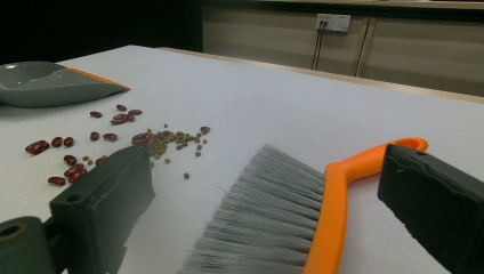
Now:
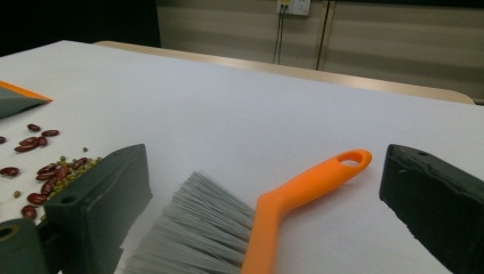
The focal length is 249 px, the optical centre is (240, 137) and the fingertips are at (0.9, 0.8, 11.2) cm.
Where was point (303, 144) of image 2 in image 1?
[356, 132]
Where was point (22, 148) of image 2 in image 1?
[116, 121]
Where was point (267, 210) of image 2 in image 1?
[336, 176]
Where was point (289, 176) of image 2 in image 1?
[347, 156]
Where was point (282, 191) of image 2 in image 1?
[347, 162]
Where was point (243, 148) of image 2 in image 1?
[302, 133]
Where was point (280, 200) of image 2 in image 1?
[346, 169]
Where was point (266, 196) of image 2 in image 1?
[333, 165]
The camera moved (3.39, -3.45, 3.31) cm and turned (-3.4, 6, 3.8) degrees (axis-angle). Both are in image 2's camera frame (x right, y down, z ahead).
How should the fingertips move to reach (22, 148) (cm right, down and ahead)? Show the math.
Match in image 1: (116, 121)
Lens distortion: small
Corrected for the turn = (116, 121) rotated by (3.4, -6, -3.8) degrees = (79, 114)
Shift in x = 79 - 22 = 57 px
Pixels from centre = 79 - 240 = -161 px
Depth = (focal length · move right - pixels from centre · move ahead) / shift = (249 · 3.39 - (-161) · 3.31) / 57 = (844.11 - (-532.91)) / 57 = 1377.02 / 57 = 24.2 cm
Right of the camera ≈ -21.6 cm
Down from the camera ≈ 1.2 cm
From the fingertips = (right, down, depth) - fingertips = (-21.6, 1.2, 24.2) - (0.9, 0.8, 11.2) = (-22.5, 0.4, 13.0) cm
Would the fingertips close on that exact spot? no
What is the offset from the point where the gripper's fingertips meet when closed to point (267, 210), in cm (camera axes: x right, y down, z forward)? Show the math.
Match in image 1: (336, 176)
Lens distortion: small
Corrected for the turn = (336, 176) rotated by (3.4, -6, -3.8) degrees = (308, 155)
Shift in y = 155 - 210 = -55 px
Pixels from centre = 155 - 137 = 18 px
Depth = (focal length · move down - pixels from centre · move ahead) / shift = (249 · (-3.45) - 18 · 3.31) / (-55) = (-859.05 - 59.58) / (-55) = -918.63 / (-55) = 16.7 cm
Right of the camera = (x - centre x) · depth / focal length = (267 - 240) · 16.7 / 249 = 1.8 cm
Down from the camera = (y - centre y) · depth / focal length = (210 - 137) · 16.7 / 249 = 4.9 cm
From the fingertips = (right, down, depth) - fingertips = (1.8, 4.9, 16.7) - (0.9, 0.8, 11.2) = (0.9, 4.1, 5.5) cm
Would the fingertips close on that exact spot? no
